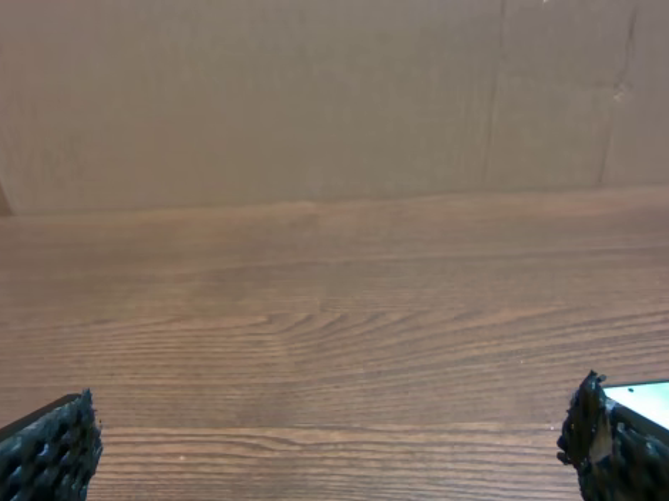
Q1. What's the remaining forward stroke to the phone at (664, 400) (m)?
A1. 0.146 m

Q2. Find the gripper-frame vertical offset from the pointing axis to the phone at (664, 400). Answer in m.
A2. down: 0.134 m

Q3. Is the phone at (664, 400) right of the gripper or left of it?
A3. right

